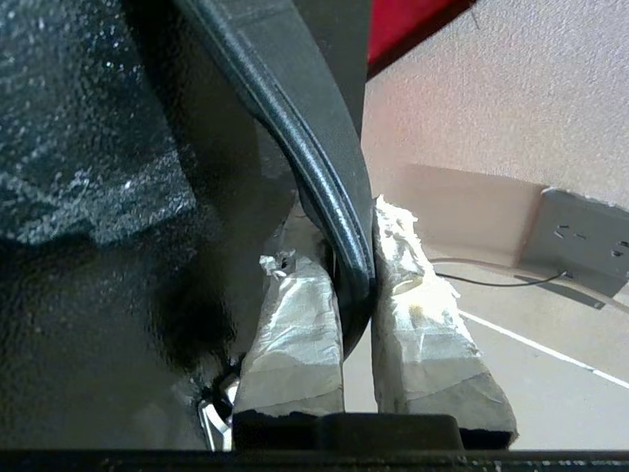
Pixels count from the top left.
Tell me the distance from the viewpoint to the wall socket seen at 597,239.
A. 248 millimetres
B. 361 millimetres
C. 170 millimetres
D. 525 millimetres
B

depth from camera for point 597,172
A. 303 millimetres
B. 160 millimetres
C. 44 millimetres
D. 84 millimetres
A

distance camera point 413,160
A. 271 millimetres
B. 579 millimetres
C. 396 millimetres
C

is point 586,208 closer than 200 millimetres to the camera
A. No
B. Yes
A

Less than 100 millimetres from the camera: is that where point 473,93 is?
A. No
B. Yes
A

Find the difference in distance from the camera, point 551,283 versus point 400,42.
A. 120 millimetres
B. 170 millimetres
B

